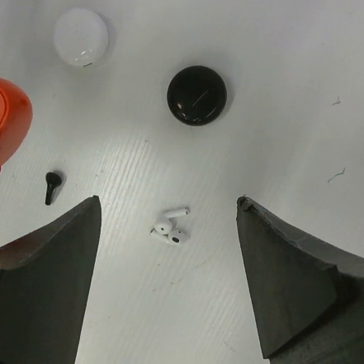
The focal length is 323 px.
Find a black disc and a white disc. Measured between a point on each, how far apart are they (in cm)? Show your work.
Black disc: pixel (197, 95), depth ≈ 25.7 cm
White disc: pixel (81, 37), depth ≈ 27.4 cm
Gap across the image ≈ 11.2 cm
Depth gap = 27.4 - 25.7 = 1.7 cm
Straight-line distance = √(gap across the image² + depth gap²) = √(11.2² + 1.7²) = 11.3 cm
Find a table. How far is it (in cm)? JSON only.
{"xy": [322, 34], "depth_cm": 25.5}
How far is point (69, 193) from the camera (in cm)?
30.5
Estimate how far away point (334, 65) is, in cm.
25.5
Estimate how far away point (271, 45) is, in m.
0.262
